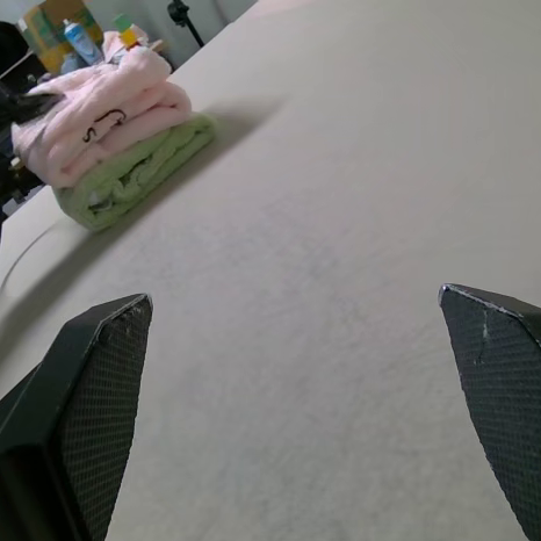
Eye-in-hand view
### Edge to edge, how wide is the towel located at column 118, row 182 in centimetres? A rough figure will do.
4

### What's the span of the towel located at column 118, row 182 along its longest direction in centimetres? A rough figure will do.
16

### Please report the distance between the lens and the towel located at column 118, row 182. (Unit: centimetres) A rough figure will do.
43

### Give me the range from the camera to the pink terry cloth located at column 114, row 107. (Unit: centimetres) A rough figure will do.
40

